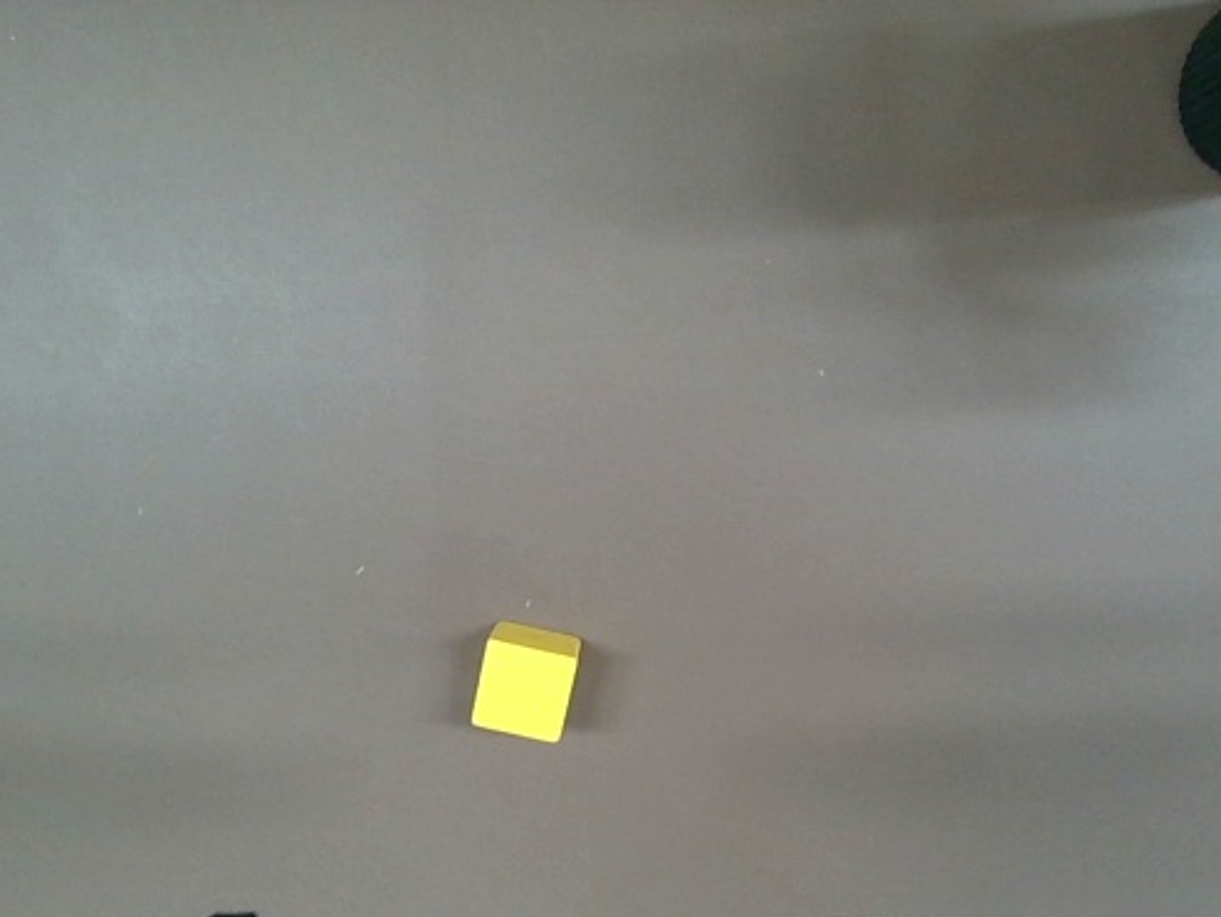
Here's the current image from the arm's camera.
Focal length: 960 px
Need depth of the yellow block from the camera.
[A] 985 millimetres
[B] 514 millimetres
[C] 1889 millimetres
B
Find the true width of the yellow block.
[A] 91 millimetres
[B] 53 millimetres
B
